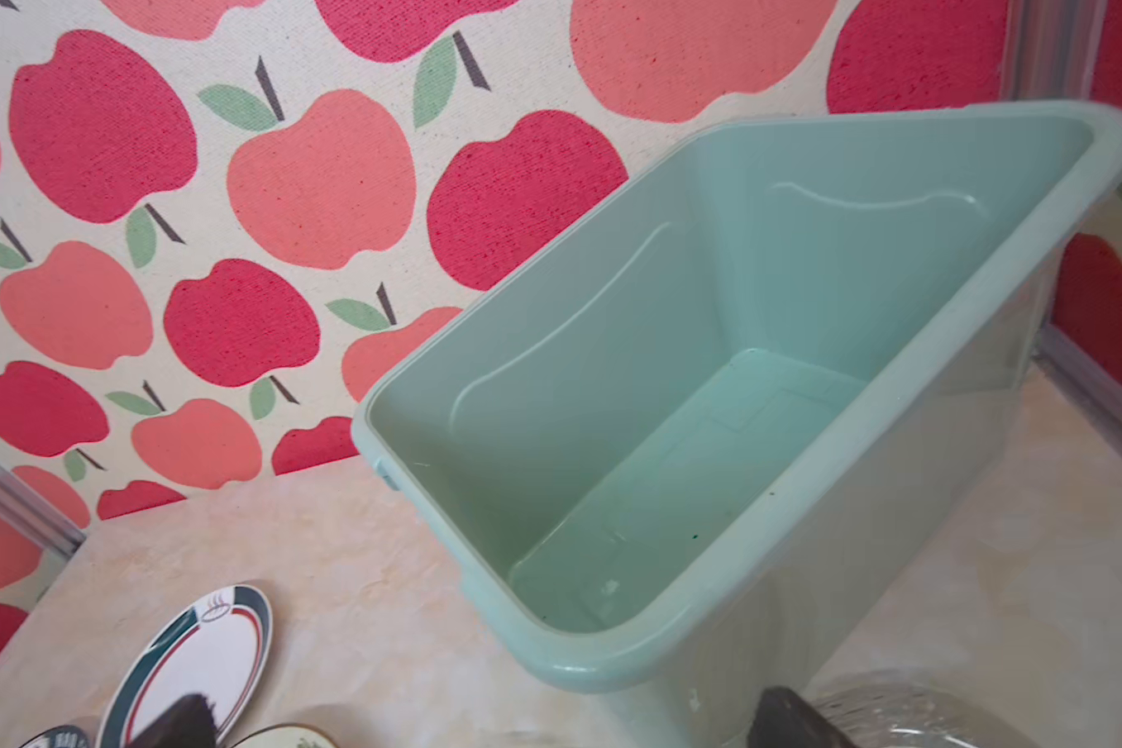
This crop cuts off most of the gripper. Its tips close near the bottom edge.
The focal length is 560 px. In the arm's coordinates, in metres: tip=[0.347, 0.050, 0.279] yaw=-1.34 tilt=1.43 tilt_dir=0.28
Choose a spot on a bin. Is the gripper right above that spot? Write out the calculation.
Bin: at (582, 669)
Spot straight below the gripper: below the picture
Offset right in the picture ~ 0.006 m
Offset up in the picture ~ 0.049 m
Picture right, in the arm's axes = (cos(yaw), sin(yaw)) = (cos(-1.34), sin(-1.34)) = (0.229, -0.973)
Picture up, in the arm's axes = (-sin(yaw), cos(yaw)) = (0.973, 0.229)
Move = offset right * picture right + offset up * picture up = 0.006 * (0.229, -0.973) + 0.049 * (0.973, 0.229) = (0.049, 0.005) m
Target = tip + move = (0.347, 0.050) + (0.049, 0.005) = (0.396, 0.055) m
Length of the move = sqrt(0.049**2 + 0.005**2) = 0.049 m
Lined up (within 0.02 m)? 0.049 >= 0.02, so no
